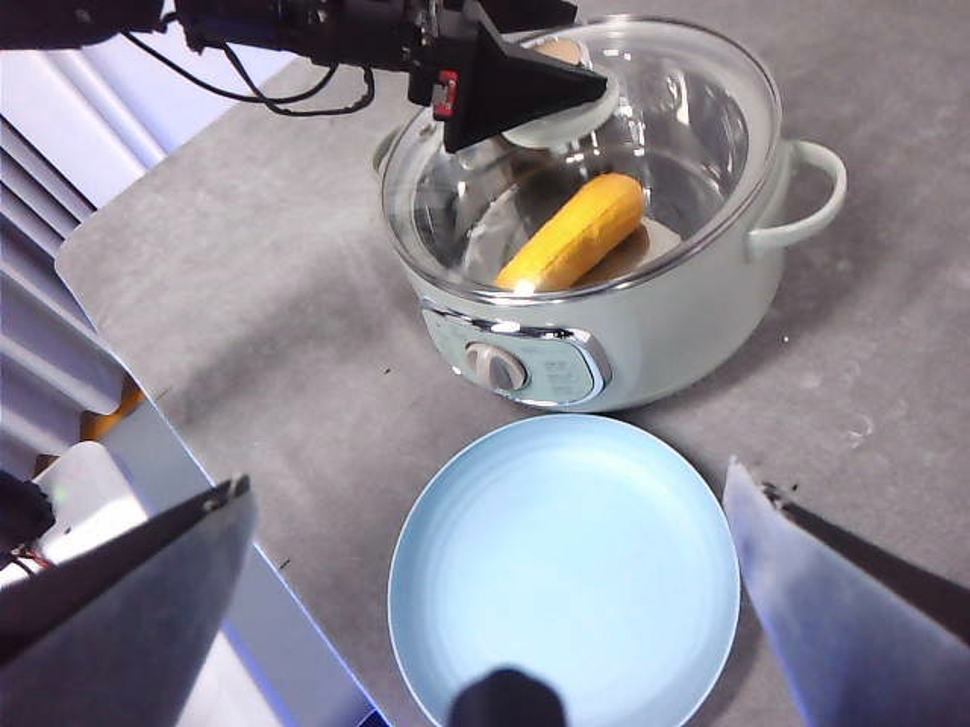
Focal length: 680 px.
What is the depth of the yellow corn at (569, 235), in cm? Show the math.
Actual size ≈ 4.3 cm
Opposite edges: (552, 216), (595, 265)
Size in the image = √((595 − 552)² + (265 − 216)²) = 65 px
Distance from the camera = focal length × actual size ÷ size in the image = 680 × 4.3 ÷ 65 = 45.0 cm
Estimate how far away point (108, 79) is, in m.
1.261
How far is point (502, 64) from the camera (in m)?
0.350
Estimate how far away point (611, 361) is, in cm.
38.4
